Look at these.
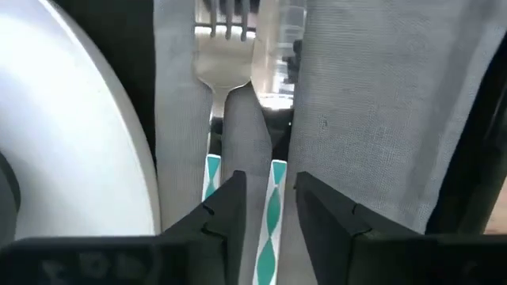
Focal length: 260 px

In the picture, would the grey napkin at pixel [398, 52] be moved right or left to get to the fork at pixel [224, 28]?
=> left
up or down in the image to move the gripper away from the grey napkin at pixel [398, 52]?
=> down
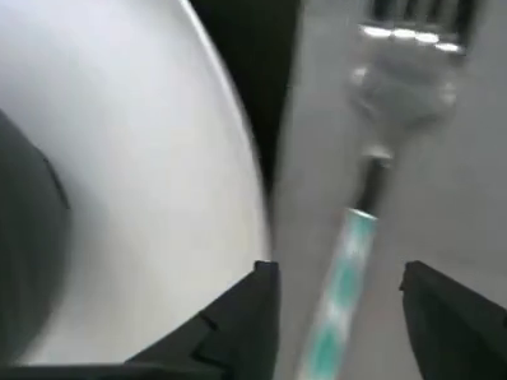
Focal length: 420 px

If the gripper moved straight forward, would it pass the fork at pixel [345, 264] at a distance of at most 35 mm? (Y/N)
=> Y
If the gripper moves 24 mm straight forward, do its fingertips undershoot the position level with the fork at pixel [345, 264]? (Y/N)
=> Y
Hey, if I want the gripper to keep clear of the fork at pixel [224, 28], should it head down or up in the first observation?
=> down
